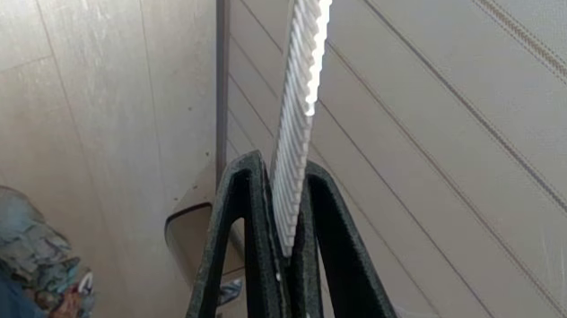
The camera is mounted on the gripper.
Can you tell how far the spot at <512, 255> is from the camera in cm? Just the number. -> 73.3
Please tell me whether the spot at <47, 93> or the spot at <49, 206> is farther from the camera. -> spot at <49, 206>
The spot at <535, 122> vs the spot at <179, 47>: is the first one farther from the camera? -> No.
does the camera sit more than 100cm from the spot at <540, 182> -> No.
